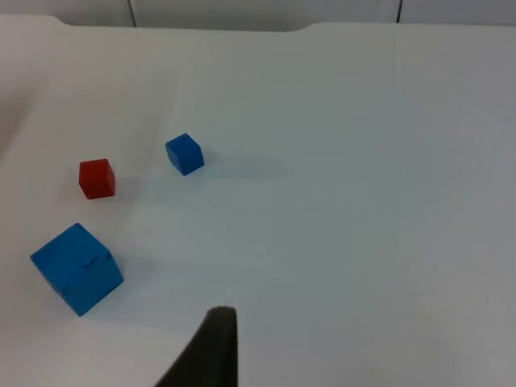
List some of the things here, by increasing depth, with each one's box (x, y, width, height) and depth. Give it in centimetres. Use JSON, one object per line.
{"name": "small blue cube", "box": [31, 223, 92, 93], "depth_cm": 40.8}
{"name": "red cube", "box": [79, 159, 36, 40], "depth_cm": 50.9}
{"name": "small blue cube", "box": [165, 133, 39, 43], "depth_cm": 52.7}

